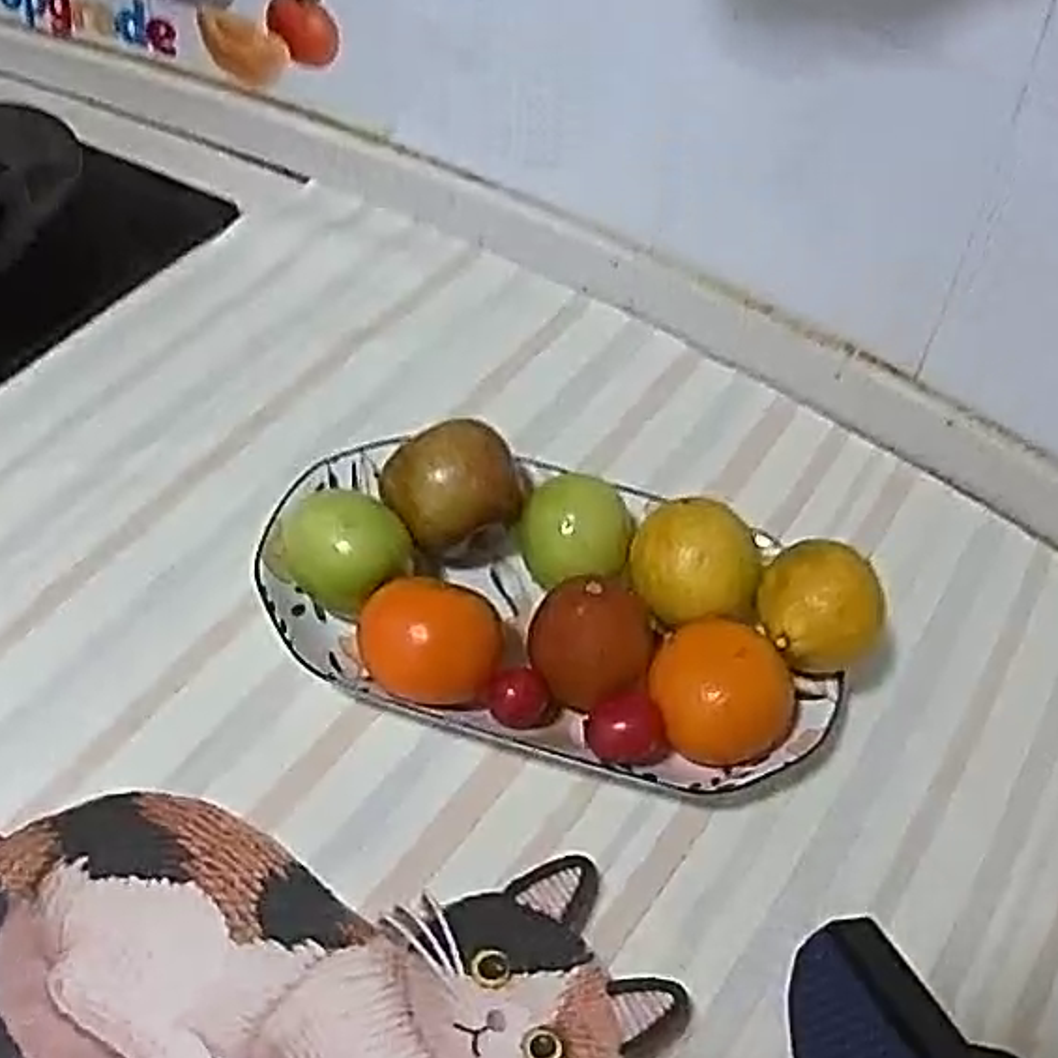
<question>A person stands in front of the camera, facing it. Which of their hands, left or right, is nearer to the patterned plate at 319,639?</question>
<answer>Right.</answer>
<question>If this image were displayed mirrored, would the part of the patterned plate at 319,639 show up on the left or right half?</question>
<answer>Right.</answer>
